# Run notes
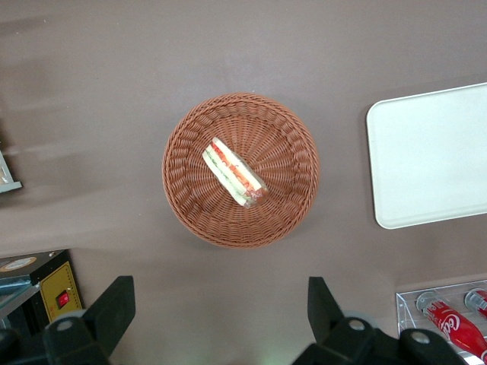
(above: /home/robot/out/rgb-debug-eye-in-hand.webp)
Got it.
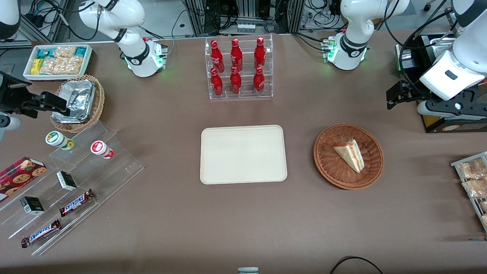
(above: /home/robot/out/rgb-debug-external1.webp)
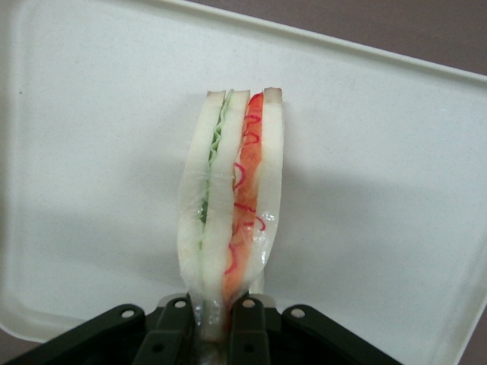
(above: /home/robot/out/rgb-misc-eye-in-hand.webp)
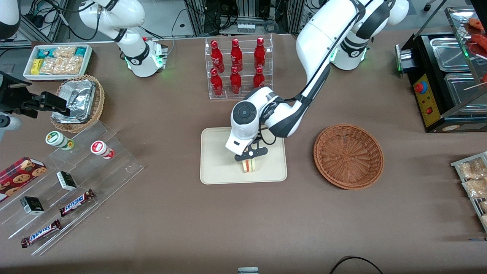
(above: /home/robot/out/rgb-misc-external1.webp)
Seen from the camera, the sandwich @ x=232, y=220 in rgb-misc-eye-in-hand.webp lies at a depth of 0.130 meters.
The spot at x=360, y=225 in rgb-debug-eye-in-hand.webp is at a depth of 0.625 meters.
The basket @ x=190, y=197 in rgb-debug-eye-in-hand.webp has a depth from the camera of 0.590 meters.
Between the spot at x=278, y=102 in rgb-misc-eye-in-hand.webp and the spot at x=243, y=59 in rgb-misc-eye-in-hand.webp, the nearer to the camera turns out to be the spot at x=278, y=102 in rgb-misc-eye-in-hand.webp.
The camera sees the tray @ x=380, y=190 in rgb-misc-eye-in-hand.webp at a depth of 0.215 meters.
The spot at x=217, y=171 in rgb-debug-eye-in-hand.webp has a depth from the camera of 0.523 meters.
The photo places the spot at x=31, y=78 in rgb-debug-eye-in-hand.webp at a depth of 0.565 meters.
